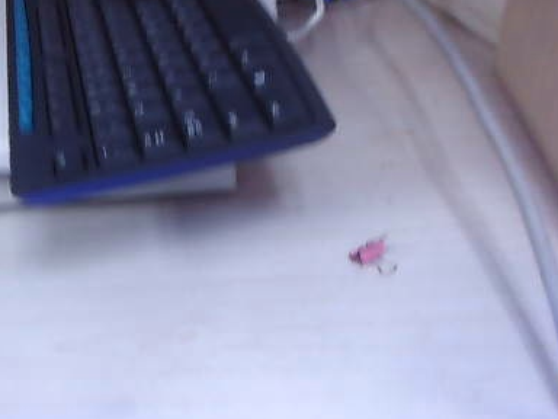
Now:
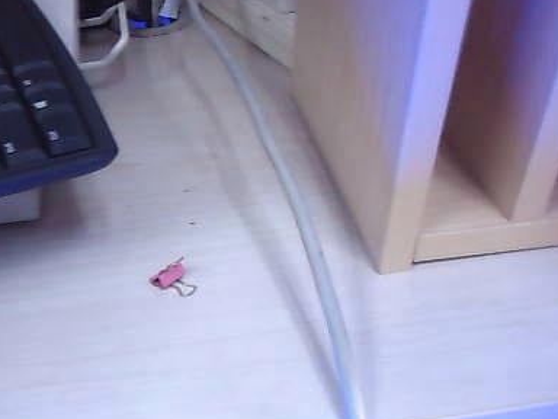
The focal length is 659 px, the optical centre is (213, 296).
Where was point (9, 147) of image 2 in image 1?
[232, 119]
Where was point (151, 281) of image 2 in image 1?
[351, 257]
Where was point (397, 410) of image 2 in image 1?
out of view
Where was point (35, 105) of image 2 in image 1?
[254, 79]
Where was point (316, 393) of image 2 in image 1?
[532, 385]
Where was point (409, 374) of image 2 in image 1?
out of view
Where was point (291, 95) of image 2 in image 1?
[492, 70]
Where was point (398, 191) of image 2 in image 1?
out of view
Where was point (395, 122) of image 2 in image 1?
out of view
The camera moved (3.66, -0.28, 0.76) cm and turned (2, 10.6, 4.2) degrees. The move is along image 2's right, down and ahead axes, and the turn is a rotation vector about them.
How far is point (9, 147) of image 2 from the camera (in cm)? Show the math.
Match in image 1: (232, 119)
Lens distortion: small
Corrected for the turn = (232, 119) rotated by (-2, -10.6, -4.2) degrees = (97, 145)
Parallax in x = 97 - 9 = 88 px
Pixels from centre = 97 - 213 = -116 px
Depth = (focal length * move right - pixels from centre * move ahead) / parallax = (659 * 3.66 - (-116) * 0.76) / 88 = (2411.94 - (-88.16)) / 88 = 2500.1 / 88 = 28.4 cm
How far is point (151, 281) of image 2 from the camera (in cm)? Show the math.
Match in image 1: (351, 257)
Lens distortion: small
Corrected for the turn = (351, 257) rotated by (-2, -10.6, -4.2) degrees = (225, 275)
Parallax in x = 225 - 151 = 74 px
Pixels from centre = 225 - 213 = 12 px
Depth = (focal length * move right - pixels from centre * move ahead) / parallax = (659 * 3.66 - 12 * 0.76) / 74 = (2411.94 - 9.12) / 74 = 2402.82 / 74 = 32.5 cm
